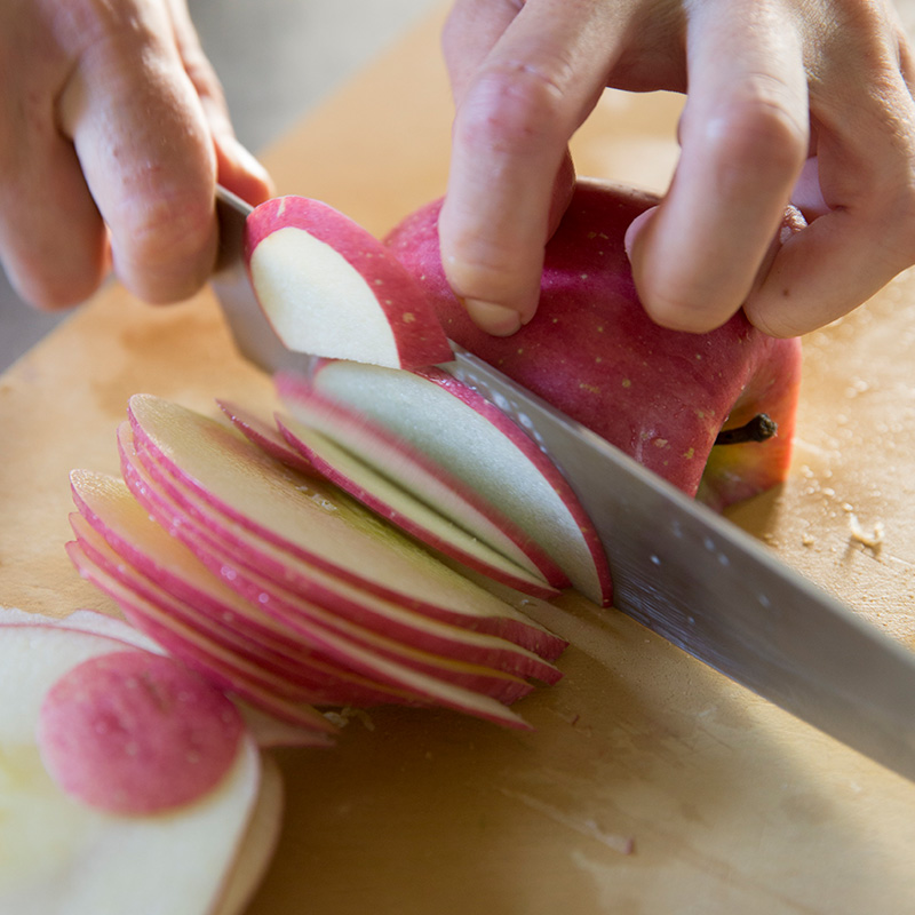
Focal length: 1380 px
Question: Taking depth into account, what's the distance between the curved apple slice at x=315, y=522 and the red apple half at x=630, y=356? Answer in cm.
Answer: From the curved apple slice at x=315, y=522 to the red apple half at x=630, y=356 it is 5.4 cm.

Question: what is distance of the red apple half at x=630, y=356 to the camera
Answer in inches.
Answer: The red apple half at x=630, y=356 sits 8.3 in from the camera.

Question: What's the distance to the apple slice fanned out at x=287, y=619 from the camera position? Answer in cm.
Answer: The z-distance from the camera to the apple slice fanned out at x=287, y=619 is 18.5 cm.

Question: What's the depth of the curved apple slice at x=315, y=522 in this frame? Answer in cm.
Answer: The distance between the lens and the curved apple slice at x=315, y=522 is 20.1 cm.

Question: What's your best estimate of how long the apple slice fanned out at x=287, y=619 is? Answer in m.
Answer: End to end, the apple slice fanned out at x=287, y=619 spans about 0.065 m.

